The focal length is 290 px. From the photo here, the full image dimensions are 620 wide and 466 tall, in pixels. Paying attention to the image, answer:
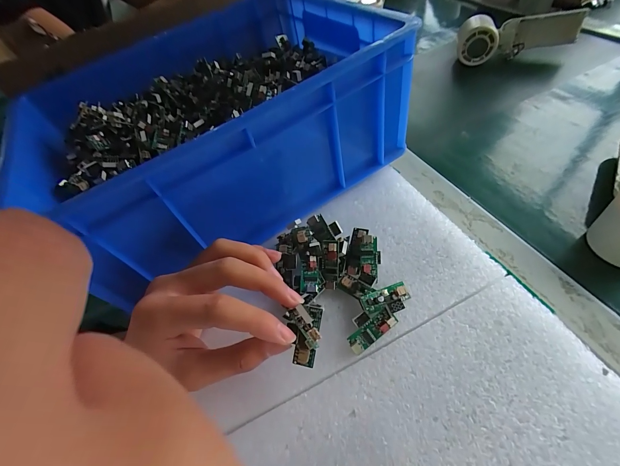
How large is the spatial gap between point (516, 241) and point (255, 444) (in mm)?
276

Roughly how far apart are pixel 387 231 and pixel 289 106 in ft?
0.45

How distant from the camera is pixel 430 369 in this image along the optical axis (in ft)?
0.64

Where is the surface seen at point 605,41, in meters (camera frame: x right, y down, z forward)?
(0.463, -0.299, 0.461)

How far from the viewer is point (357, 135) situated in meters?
0.29

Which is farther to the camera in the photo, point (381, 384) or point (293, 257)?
point (293, 257)

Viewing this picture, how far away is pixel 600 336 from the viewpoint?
21.9 centimetres

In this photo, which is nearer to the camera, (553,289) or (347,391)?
(347,391)

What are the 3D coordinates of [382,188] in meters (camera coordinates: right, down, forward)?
(0.074, -0.045, 0.301)

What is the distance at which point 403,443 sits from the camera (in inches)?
6.95

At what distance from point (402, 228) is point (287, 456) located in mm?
194

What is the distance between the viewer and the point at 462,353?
0.652ft

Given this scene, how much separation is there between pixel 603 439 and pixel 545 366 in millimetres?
40

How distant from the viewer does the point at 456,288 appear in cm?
22.5

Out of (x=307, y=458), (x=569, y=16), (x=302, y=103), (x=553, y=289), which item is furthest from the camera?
(x=569, y=16)

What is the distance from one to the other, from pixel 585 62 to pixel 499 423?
1.764ft

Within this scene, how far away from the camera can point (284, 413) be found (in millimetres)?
196

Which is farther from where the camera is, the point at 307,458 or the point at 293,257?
the point at 293,257

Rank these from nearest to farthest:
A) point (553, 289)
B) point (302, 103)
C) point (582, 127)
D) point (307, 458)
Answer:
point (307, 458), point (302, 103), point (553, 289), point (582, 127)

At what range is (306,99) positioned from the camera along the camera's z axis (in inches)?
8.30

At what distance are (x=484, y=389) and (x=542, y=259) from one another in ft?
0.48

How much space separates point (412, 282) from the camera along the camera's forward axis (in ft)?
0.77

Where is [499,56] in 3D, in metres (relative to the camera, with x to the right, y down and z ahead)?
(0.302, -0.282, 0.471)
